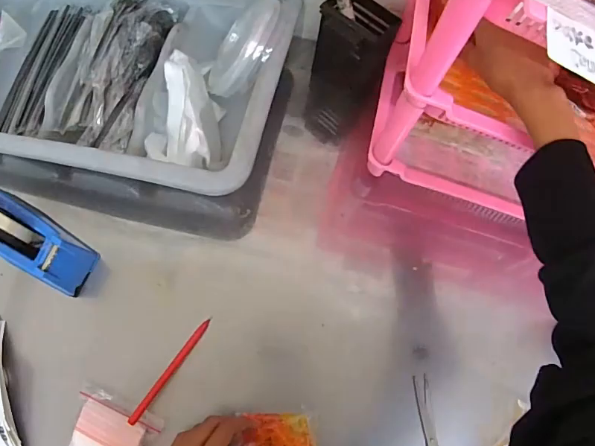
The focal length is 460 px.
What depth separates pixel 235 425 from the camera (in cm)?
38.2

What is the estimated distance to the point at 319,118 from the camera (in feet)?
2.079

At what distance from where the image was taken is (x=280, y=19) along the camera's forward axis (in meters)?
0.456

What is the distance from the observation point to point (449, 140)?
1.773ft

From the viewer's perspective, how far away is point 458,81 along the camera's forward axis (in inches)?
16.50

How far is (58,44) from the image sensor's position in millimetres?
510

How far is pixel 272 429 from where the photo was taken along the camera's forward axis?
424mm

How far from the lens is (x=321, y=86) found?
579 mm
